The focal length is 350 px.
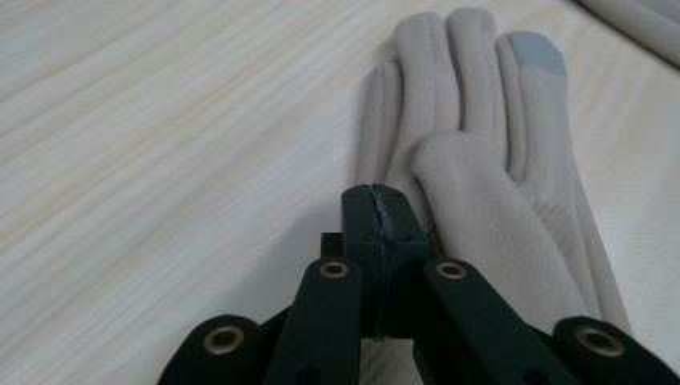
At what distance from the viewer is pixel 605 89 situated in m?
0.150

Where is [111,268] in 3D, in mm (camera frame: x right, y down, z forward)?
(-73, 24, 110)

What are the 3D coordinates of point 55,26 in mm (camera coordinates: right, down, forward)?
(-119, -70, 145)

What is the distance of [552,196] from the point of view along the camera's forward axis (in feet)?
0.331

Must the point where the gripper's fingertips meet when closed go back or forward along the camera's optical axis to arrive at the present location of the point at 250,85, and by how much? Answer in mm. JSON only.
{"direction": "forward", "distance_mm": 26}

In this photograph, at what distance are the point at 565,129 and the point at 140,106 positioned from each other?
0.525 feet

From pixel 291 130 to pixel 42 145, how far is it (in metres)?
0.089

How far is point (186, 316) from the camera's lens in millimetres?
106

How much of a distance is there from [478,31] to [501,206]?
0.268ft

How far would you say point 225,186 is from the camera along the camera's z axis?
122 mm

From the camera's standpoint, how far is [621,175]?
13.3 centimetres

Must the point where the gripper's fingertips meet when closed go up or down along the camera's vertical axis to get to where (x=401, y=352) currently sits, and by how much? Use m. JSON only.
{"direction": "down", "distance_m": 0.032}

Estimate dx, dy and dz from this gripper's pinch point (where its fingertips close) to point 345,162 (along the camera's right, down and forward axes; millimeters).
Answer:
(-8, -18, 12)

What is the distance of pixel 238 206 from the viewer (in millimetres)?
120

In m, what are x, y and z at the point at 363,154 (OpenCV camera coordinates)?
(0.008, -0.013, 0.117)

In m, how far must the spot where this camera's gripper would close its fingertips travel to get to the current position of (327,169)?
0.025

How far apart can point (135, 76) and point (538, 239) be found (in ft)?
0.503

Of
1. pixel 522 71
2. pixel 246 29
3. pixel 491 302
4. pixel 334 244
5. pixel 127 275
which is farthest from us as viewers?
pixel 246 29

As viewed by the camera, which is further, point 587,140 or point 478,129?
point 587,140

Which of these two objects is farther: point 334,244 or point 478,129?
point 478,129

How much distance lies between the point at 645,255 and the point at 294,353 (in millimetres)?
134

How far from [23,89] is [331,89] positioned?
118 millimetres

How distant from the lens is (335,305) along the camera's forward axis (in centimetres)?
6.1

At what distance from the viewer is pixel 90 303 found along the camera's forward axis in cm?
10.5

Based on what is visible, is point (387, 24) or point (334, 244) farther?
point (387, 24)

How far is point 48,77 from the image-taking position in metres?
0.135

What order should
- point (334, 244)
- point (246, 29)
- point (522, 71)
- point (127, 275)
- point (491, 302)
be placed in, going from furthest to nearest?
1. point (246, 29)
2. point (522, 71)
3. point (127, 275)
4. point (334, 244)
5. point (491, 302)
